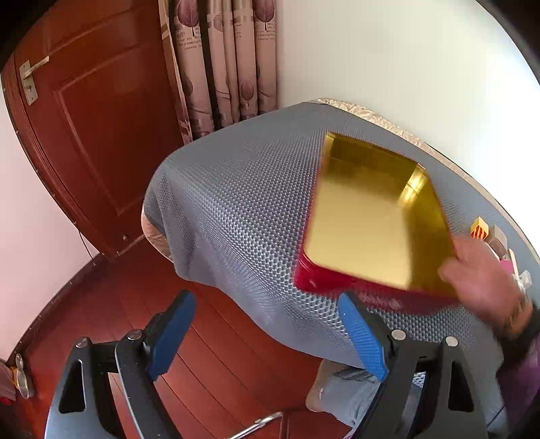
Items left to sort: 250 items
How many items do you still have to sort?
I have 250 items left to sort.
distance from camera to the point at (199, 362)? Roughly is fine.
615 millimeters
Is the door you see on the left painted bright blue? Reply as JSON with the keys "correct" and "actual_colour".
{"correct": false, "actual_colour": "reddish brown"}
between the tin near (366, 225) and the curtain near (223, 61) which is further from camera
The curtain
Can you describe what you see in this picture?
A room with a reddish floor, a door and a curtain, where an open container with a gold-coloured inside is at a table with a grey textured cover, a person's hand is beside it, and black gripper fingers show at the bottom.
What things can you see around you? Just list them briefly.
Door, curtain, table, open container, hand, small objects, floor
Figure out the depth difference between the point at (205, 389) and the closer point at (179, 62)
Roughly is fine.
99 millimeters
